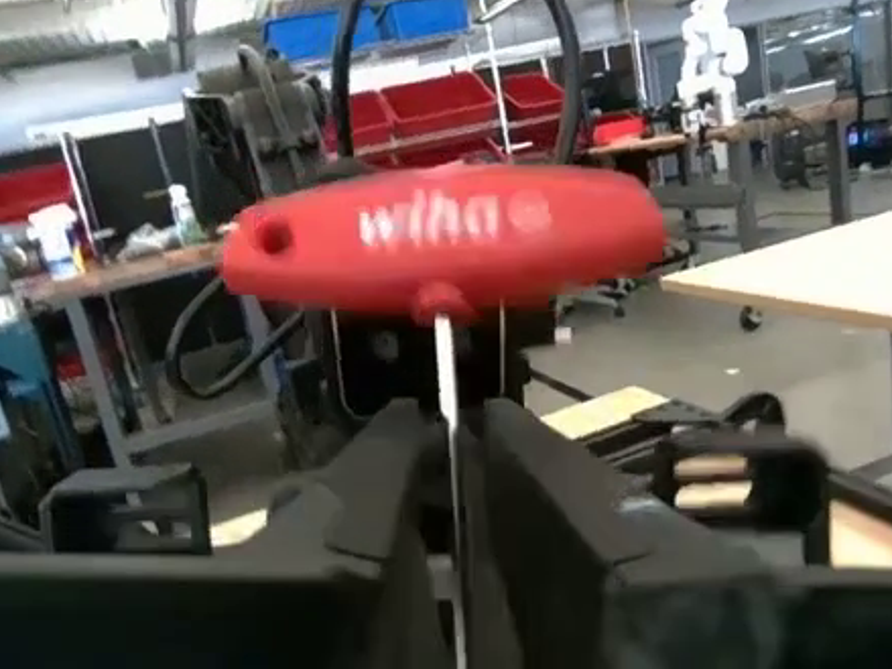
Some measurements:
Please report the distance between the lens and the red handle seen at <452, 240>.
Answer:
11.1 centimeters
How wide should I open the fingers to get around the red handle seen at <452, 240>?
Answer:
2.5 centimeters
